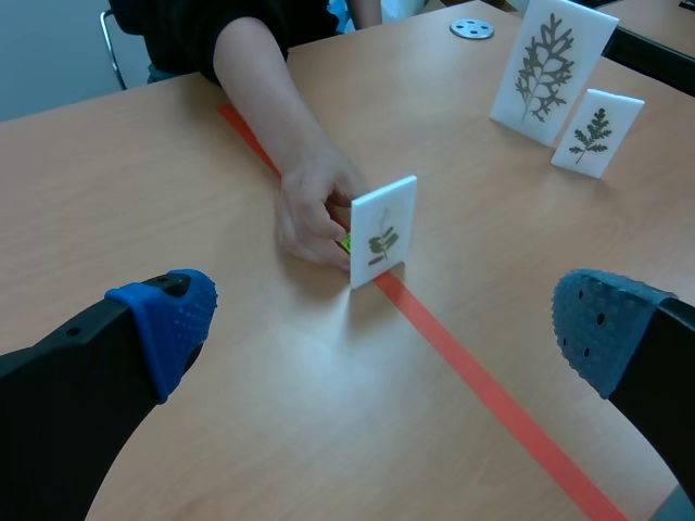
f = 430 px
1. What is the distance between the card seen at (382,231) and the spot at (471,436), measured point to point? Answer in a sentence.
The distance separating the card seen at (382,231) and the spot at (471,436) is roughly 16.6 cm.
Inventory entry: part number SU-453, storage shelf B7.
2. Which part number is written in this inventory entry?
The part number is SU-453.
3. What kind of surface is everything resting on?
Everything is resting on a light wood-look tabletop.
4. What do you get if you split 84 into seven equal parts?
12 in each part
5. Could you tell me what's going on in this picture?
A person's hand holds a small white card with a plant design over a red line on a table, with two more plant cards standing behind and blue-tipped gripper fingers in the foreground.
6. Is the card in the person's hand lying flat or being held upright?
It is being held upright.
